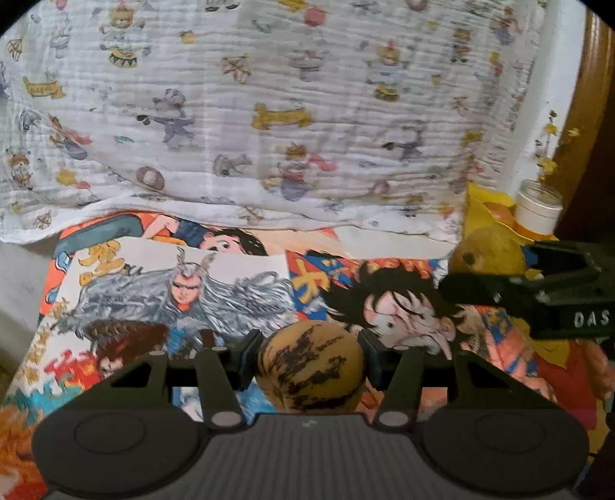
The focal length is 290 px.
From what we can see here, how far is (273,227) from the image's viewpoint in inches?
14.55

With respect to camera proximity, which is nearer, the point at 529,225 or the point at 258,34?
the point at 258,34

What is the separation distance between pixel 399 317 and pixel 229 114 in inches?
11.62

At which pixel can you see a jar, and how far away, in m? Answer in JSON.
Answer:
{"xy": [538, 210], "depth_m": 0.329}

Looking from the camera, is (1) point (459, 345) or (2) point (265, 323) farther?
(1) point (459, 345)

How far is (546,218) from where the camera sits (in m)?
0.325

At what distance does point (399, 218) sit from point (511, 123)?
30.1 centimetres

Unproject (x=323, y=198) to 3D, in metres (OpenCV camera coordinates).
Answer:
(0.018, -0.095, 0.390)

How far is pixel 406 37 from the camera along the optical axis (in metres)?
0.256

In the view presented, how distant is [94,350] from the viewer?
0.588ft

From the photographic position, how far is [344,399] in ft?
0.348

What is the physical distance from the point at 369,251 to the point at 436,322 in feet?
0.459

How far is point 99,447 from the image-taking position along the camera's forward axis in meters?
0.038

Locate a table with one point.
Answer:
[31, 269]

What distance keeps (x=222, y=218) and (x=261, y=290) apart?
0.114 m

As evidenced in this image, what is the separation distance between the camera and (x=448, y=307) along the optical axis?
13.07 inches

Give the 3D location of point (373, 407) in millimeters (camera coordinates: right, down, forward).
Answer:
(53, 118, 215)

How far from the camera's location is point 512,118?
0.375m

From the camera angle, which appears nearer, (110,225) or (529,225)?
(110,225)
